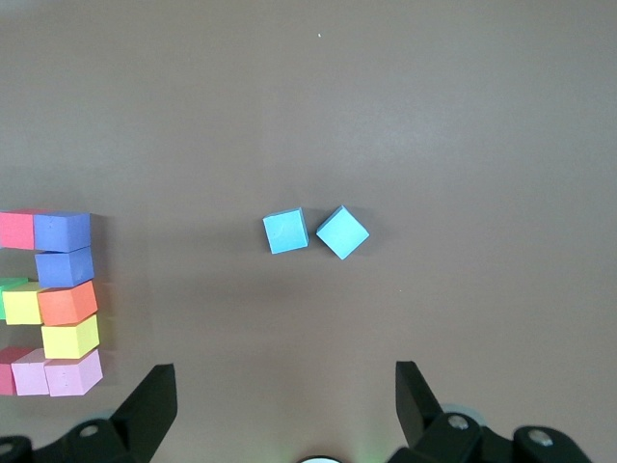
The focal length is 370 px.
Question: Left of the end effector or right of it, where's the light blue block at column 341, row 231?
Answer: right

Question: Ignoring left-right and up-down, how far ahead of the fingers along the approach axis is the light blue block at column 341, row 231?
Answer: ~0.438 metres

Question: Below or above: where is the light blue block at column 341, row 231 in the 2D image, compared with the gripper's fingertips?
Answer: above

